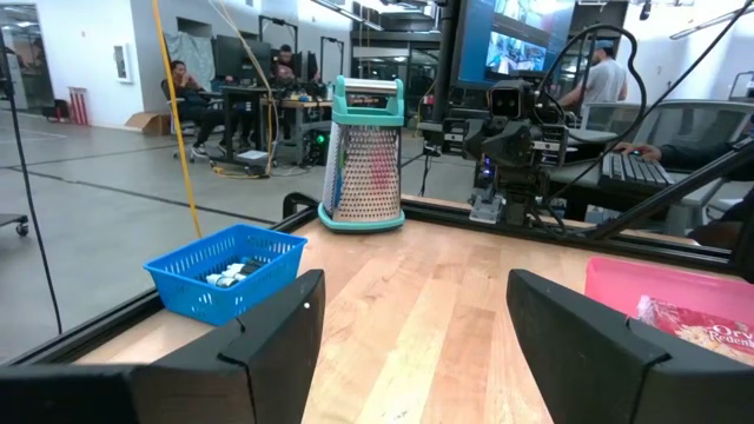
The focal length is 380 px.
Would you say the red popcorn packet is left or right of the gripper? right
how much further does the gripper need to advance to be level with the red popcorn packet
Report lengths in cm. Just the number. 21.0
